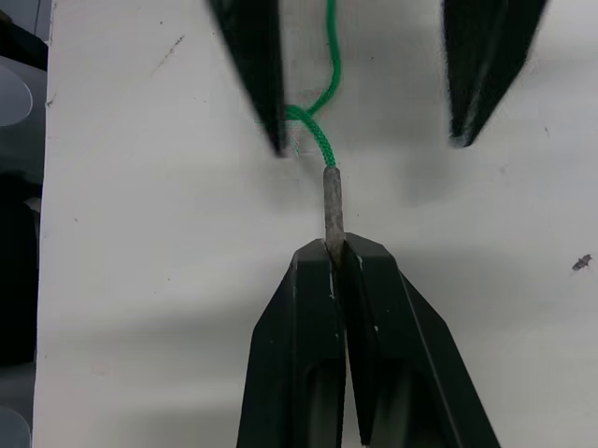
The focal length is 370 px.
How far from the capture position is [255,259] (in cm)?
10.8

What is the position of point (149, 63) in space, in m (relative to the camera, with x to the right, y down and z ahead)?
(-0.052, -0.056, 0.128)

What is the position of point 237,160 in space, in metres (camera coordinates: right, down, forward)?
(-0.019, -0.020, 0.117)

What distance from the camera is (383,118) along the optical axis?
4.70 inches

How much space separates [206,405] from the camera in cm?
9.9

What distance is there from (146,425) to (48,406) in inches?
1.06

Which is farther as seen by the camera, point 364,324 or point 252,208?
point 252,208

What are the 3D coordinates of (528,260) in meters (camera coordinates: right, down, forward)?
(0.070, 0.012, 0.110)

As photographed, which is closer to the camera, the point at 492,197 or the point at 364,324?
the point at 364,324

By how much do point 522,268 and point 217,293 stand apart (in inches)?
3.59

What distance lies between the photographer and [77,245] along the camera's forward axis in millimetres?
110

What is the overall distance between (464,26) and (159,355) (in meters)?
0.110

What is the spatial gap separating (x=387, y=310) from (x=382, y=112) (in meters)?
0.076

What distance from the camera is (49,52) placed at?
0.422ft

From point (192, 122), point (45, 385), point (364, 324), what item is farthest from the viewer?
point (192, 122)

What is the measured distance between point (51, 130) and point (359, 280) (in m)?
0.113

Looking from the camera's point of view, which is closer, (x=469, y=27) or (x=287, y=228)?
(x=469, y=27)

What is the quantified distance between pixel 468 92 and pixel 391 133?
0.042m

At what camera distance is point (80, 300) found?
10.6 centimetres

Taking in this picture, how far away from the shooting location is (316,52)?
127mm

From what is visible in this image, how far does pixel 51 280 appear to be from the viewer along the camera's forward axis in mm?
107

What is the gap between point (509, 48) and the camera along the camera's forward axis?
0.069 m

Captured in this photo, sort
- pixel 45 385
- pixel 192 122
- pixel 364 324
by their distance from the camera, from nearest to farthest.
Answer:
pixel 364 324
pixel 45 385
pixel 192 122
